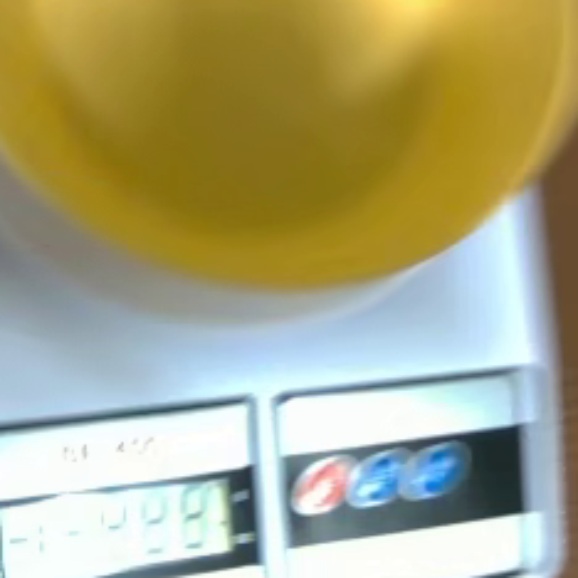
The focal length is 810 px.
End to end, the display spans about 5 centimeters.
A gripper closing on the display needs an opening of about 2 centimeters.
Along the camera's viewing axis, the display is 19 centimeters out.
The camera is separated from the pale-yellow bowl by 18 centimeters.
